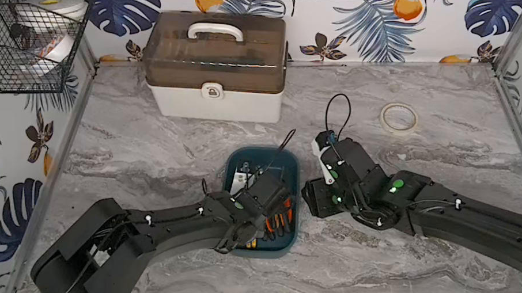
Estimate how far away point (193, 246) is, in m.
0.586
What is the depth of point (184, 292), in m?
0.844
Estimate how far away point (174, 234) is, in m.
0.530
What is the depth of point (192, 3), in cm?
110.8
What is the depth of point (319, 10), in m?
1.135
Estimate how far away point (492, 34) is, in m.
1.186
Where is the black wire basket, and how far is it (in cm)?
(22, 27), 82.0 cm
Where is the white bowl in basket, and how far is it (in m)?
(53, 23), 0.819 m
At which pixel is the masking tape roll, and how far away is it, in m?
(409, 128), 1.089 m
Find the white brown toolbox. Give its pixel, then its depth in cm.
(228, 64), 93.9 cm
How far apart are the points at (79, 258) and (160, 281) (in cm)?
41.8
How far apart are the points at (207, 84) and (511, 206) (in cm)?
73.5
